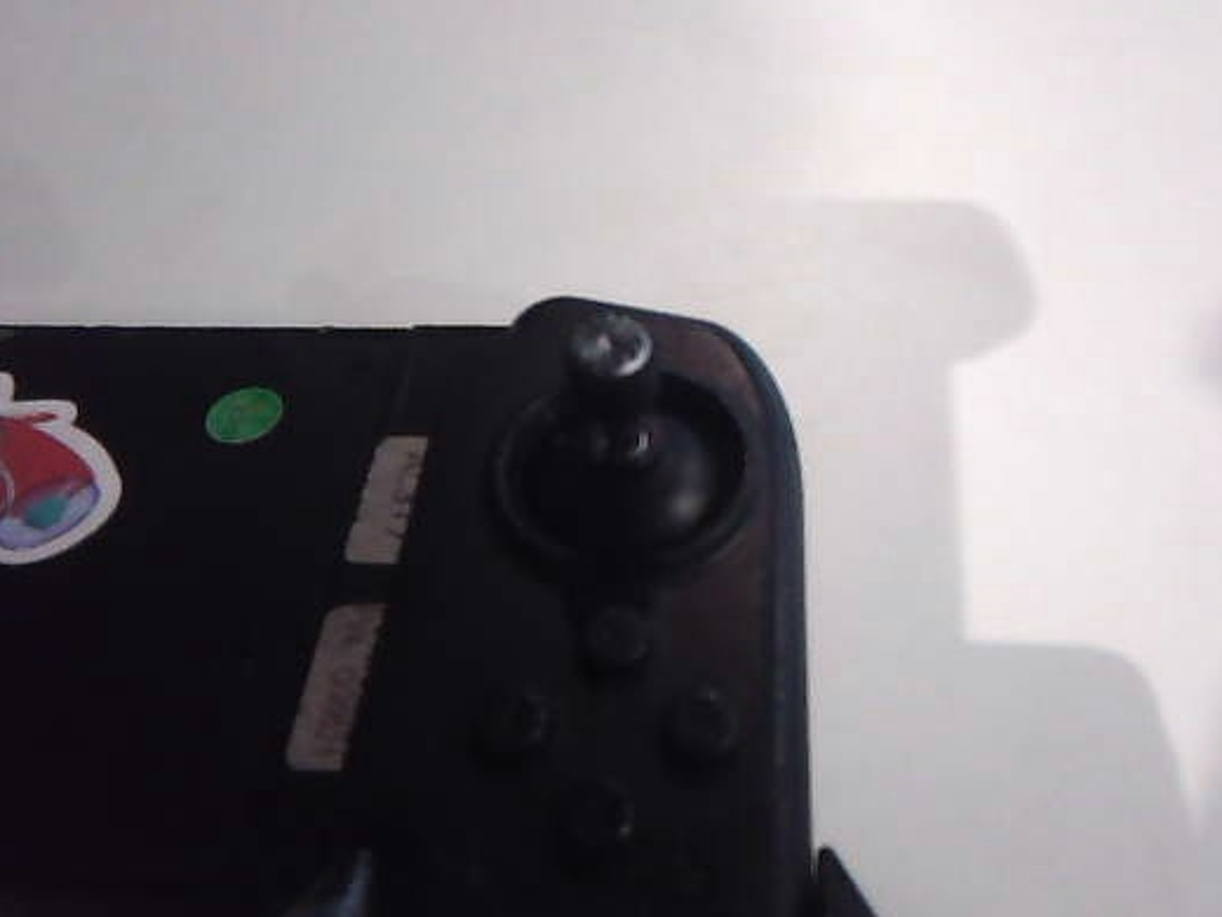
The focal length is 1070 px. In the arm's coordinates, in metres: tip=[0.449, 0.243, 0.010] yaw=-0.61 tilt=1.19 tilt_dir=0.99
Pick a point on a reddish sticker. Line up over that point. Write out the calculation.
Reddish sticker: at (17, 485)
Where the gripper would land: (585, 864)
Offset right in the picture ≈ -0.079 m
Offset up in the picture ≈ 0.050 m
Picture right, in the arm's axes = (cos(yaw), sin(yaw)) = (cos(-0.61), sin(-0.61)) = (0.820, -0.573)
Picture up, in the arm's axes = (-sin(yaw), cos(yaw)) = (0.573, 0.820)
Move = offset right × picture right + offset up × picture up = -0.079 × (0.820, -0.573) + 0.050 × (0.573, 0.820) = (-0.036, 0.086) m
New position = tip + move = (0.449, 0.243) + (-0.036, 0.086) = (0.413, 0.329) m
Length of the move = √((-0.036)² + 0.086²) = 0.093 m
Already lined up (within 0.02 m)? 0.093 ≥ 0.02, so no
